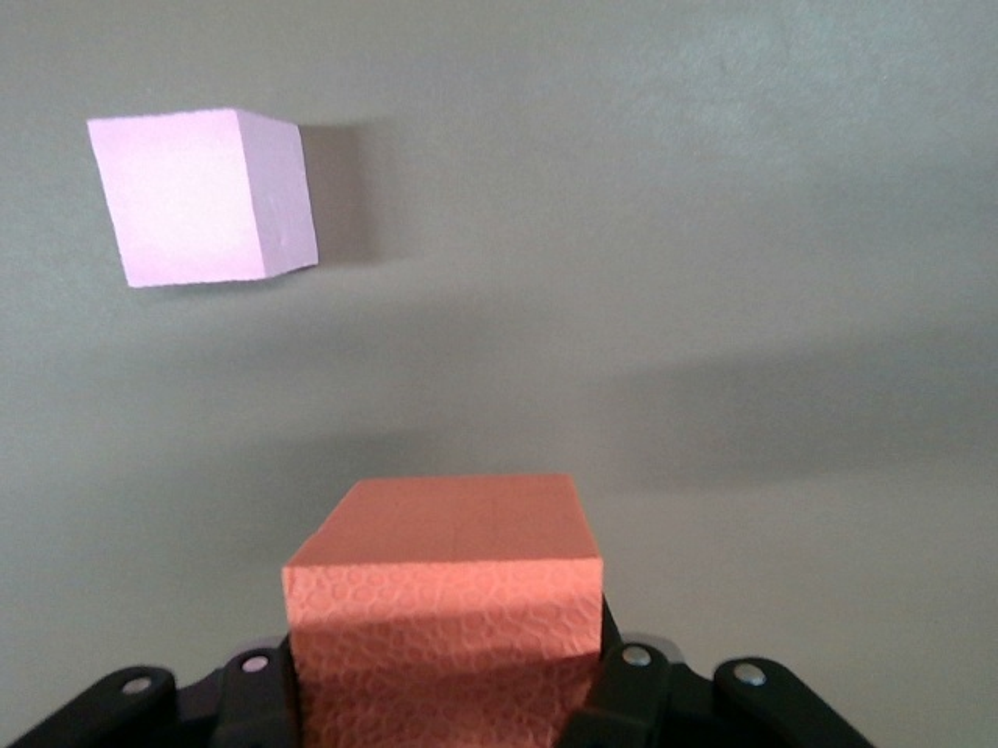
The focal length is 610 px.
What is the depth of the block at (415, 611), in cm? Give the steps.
Physical size ≈ 6.3 cm
Edge pixels: (287, 611), (601, 611)
Size in pixels = 601 − 287 = 314 px
Depth = focal length × physical size ÷ size in pixels = 610 × 6.3 ÷ 314 = 12.2 cm
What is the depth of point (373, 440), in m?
0.315
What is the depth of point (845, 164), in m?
0.259
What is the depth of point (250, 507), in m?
0.333
